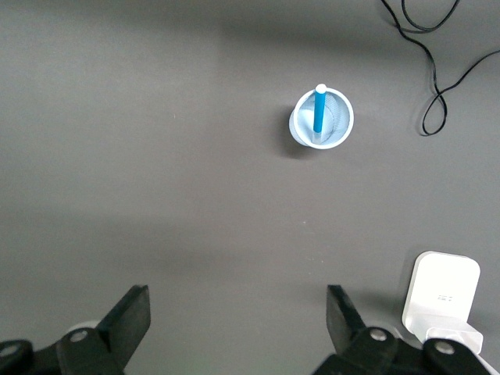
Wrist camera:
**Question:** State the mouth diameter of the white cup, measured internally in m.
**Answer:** 0.082

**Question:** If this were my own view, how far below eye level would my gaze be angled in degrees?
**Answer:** 82

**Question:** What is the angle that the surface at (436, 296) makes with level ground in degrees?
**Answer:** 1

